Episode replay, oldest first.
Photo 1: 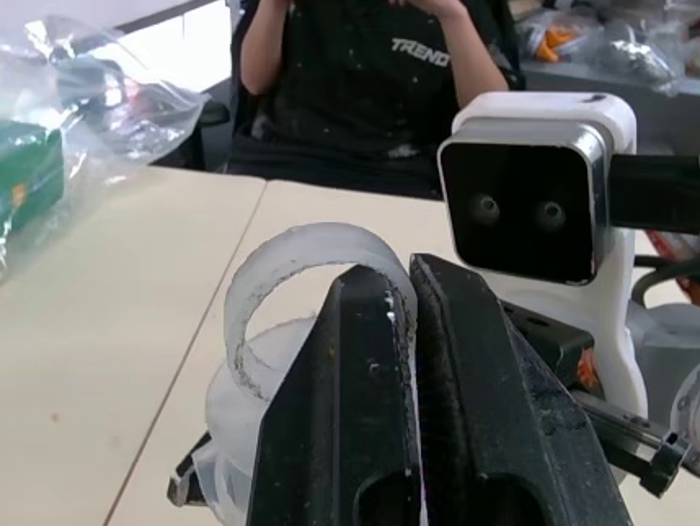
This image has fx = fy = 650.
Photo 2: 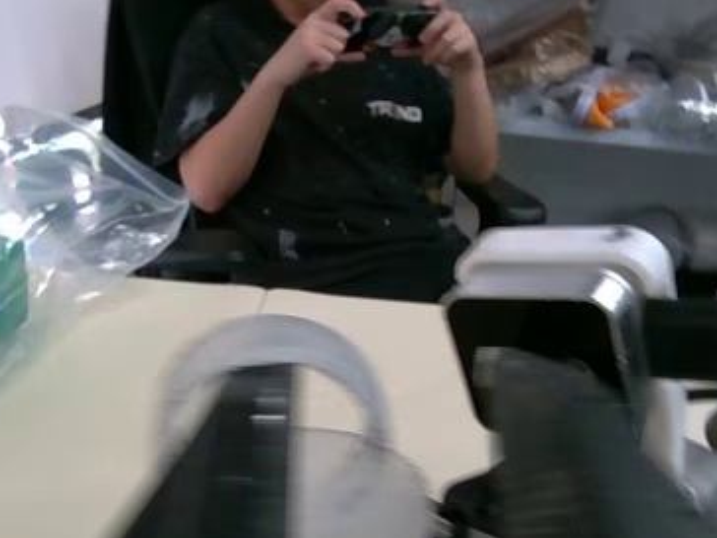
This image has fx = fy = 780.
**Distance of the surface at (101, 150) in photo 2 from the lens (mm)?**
648

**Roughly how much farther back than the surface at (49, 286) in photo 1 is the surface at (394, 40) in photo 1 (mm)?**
562

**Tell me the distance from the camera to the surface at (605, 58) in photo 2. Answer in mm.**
1618

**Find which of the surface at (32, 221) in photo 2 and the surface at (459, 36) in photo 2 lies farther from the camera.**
surface at (459, 36) in photo 2

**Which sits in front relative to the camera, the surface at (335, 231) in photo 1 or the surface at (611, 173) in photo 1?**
surface at (335, 231) in photo 1

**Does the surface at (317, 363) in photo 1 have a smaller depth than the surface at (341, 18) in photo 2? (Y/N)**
Y

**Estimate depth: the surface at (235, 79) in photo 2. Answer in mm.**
1052

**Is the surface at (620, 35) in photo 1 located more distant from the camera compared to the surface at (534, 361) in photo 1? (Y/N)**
Y

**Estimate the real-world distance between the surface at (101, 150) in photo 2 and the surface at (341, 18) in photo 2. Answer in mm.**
442

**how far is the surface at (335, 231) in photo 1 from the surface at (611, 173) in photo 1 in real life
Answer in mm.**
90

